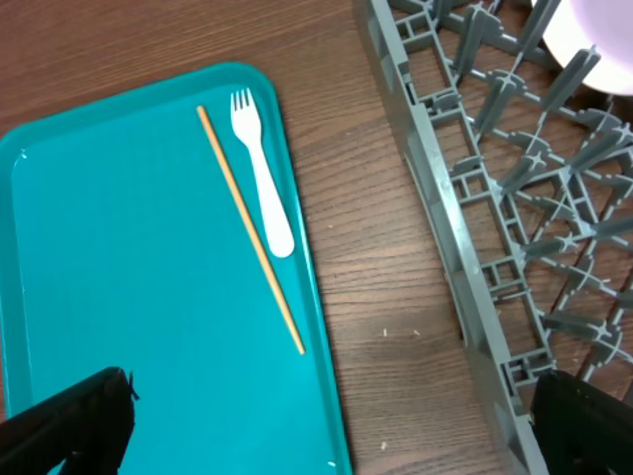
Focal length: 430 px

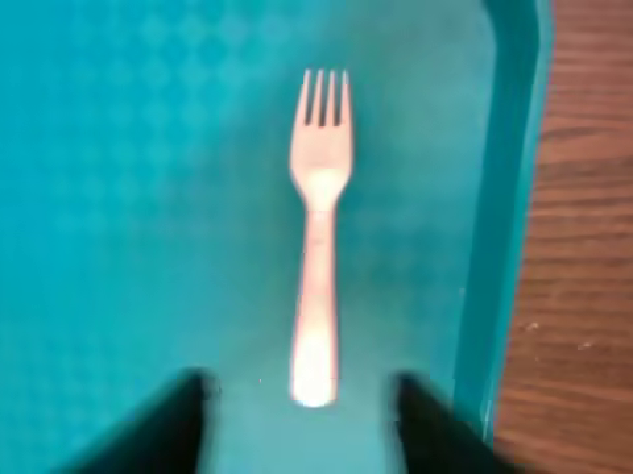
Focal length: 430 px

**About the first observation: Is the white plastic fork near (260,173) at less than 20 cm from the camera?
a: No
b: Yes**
a: No

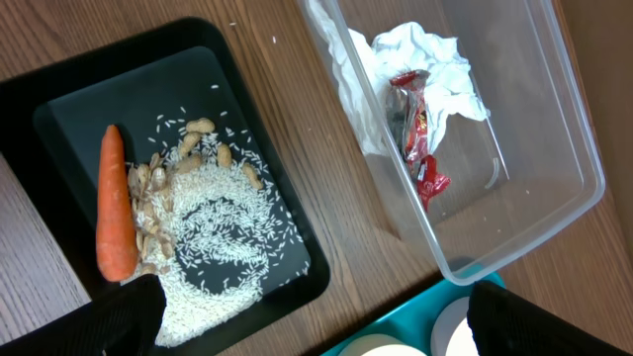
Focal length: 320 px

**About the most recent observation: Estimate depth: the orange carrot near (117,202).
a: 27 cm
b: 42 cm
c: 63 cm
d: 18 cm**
a: 27 cm

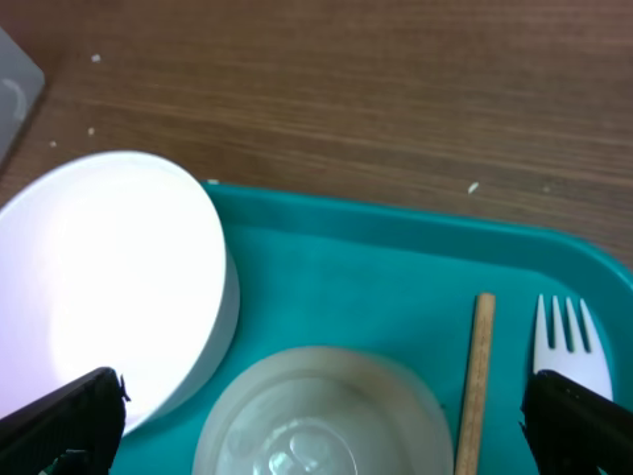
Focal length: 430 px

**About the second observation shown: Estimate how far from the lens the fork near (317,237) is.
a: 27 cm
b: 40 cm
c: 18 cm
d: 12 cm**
c: 18 cm

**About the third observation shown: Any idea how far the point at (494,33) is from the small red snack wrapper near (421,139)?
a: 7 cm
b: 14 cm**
b: 14 cm

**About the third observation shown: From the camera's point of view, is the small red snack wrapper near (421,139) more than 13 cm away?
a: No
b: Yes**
b: Yes

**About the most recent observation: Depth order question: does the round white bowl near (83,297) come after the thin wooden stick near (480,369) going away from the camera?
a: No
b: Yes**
b: Yes

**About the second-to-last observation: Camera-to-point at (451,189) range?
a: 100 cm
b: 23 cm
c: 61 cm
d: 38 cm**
d: 38 cm

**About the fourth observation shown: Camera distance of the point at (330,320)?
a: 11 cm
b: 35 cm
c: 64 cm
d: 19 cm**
d: 19 cm

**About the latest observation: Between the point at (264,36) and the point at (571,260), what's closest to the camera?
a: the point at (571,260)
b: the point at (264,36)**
a: the point at (571,260)

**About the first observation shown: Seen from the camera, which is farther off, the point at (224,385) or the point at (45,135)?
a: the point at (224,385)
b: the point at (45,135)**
b: the point at (45,135)

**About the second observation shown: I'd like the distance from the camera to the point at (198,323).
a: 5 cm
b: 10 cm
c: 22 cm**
c: 22 cm

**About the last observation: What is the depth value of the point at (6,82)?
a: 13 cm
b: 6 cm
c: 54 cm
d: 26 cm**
d: 26 cm

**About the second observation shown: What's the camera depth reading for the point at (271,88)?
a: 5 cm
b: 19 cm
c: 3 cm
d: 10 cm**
b: 19 cm

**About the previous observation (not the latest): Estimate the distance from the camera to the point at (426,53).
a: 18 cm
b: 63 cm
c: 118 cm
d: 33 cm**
d: 33 cm

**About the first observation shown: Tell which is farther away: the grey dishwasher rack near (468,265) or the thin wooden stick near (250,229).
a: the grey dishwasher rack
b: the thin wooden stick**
b: the thin wooden stick

